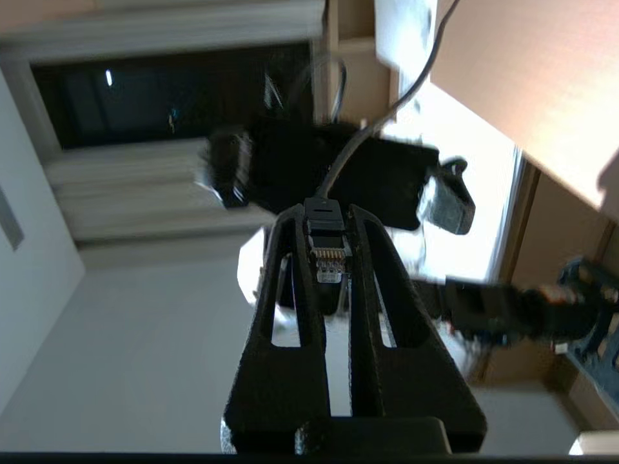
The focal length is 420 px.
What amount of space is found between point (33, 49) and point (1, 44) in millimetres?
166

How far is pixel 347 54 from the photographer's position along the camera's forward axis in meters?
2.258

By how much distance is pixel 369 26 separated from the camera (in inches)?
87.84

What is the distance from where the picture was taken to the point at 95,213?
2.593 meters

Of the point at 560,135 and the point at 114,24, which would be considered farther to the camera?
the point at 114,24

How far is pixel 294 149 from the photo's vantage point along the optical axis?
24.0 centimetres

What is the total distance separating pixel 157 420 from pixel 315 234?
78.23 inches

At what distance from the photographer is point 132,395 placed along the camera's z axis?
191.1cm

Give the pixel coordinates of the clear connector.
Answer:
[329, 257]

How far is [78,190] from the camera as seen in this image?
2.505m

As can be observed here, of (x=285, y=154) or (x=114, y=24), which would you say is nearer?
(x=285, y=154)

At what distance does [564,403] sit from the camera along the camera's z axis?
6.032 feet

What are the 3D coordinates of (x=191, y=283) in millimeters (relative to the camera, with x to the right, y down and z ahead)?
(-728, 315, 2571)

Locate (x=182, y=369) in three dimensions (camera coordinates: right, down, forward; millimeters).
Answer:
(-620, 671, 2027)

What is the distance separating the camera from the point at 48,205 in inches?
93.57

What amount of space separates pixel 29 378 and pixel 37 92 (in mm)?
1532

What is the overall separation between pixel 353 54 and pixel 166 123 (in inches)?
46.22

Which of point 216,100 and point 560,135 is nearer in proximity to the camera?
point 560,135
